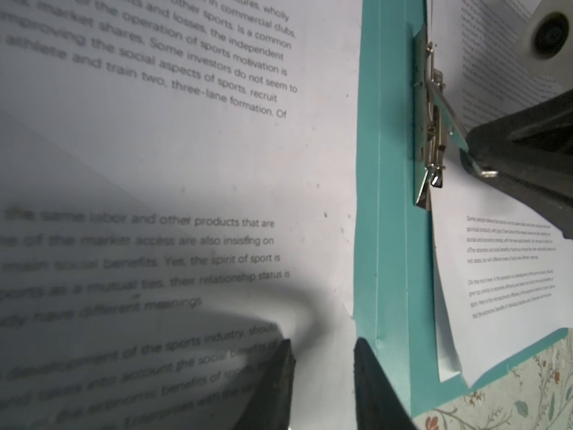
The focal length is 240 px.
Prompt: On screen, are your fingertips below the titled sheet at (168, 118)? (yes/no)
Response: Yes.

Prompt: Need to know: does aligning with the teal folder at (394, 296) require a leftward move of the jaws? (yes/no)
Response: no

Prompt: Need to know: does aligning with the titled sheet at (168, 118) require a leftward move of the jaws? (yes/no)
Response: yes

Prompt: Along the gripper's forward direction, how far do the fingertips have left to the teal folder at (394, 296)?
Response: Roughly 34 mm.

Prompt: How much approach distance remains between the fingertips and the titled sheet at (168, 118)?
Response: Around 25 mm to go.

